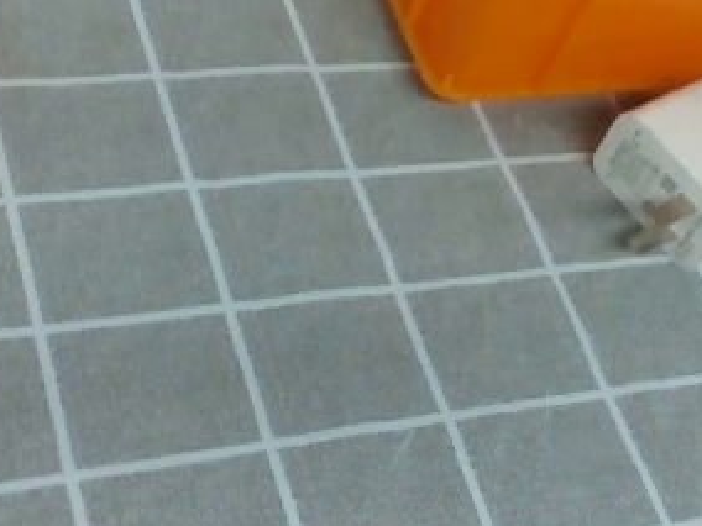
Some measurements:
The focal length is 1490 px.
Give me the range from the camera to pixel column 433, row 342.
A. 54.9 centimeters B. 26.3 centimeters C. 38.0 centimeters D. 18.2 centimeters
C.
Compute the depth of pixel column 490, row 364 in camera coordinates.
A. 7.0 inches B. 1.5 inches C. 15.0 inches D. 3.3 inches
C.
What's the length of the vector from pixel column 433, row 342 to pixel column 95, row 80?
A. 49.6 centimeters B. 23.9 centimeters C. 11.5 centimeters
C.
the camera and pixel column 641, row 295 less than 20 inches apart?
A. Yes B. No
A.
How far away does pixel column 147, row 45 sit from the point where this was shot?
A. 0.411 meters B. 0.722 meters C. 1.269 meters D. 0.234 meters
A.
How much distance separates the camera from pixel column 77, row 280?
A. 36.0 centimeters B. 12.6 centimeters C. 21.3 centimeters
A.
